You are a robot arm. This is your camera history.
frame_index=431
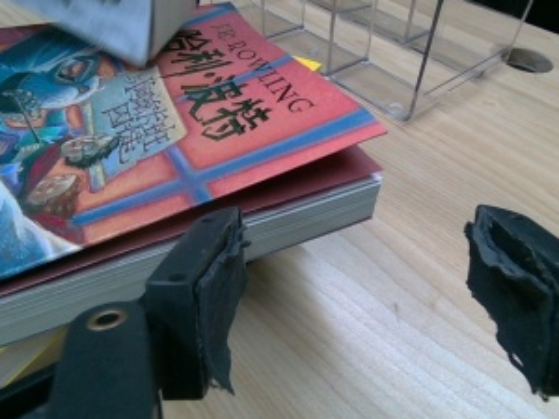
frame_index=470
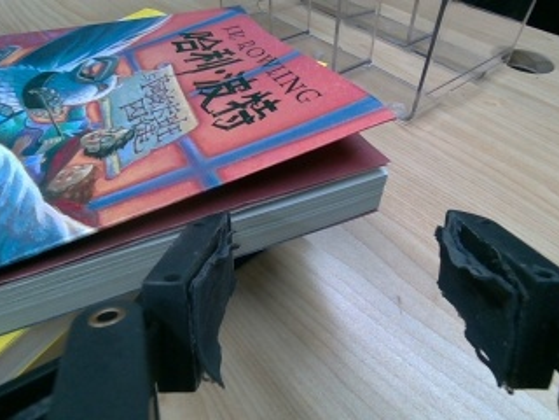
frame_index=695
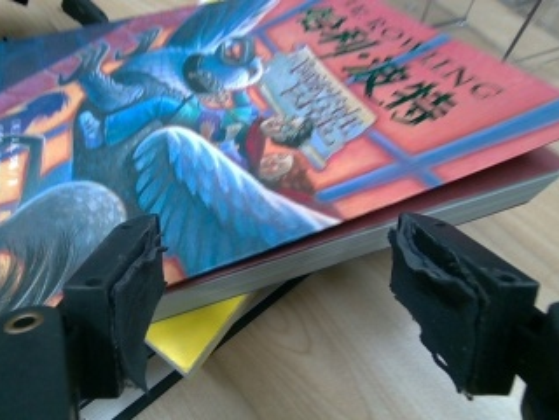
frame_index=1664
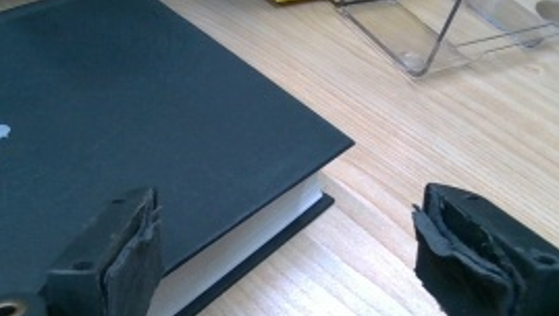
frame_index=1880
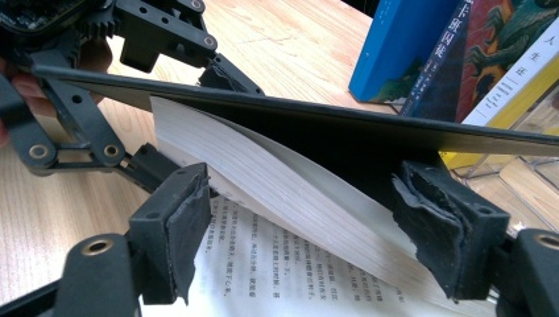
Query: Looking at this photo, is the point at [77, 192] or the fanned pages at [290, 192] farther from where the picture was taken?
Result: The point at [77, 192]
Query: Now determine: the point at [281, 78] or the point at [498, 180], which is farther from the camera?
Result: The point at [281, 78]
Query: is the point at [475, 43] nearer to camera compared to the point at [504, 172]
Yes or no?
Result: Yes
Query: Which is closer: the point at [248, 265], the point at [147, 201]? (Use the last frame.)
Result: The point at [147, 201]
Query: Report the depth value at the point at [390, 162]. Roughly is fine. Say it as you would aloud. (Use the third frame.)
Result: Thirteen centimetres
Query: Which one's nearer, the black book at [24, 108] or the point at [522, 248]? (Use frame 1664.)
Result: The point at [522, 248]
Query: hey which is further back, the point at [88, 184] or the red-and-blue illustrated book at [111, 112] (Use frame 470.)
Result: The red-and-blue illustrated book at [111, 112]
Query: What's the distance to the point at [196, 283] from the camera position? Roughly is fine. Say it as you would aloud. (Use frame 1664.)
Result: Fifteen centimetres
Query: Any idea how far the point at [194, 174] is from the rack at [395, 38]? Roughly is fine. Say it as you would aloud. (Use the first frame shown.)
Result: Thirty-two centimetres
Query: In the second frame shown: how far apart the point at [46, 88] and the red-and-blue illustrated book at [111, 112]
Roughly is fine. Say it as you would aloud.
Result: Four centimetres
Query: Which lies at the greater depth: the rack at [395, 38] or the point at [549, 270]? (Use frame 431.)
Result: The rack at [395, 38]
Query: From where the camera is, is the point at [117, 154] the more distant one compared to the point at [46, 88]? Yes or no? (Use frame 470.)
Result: No
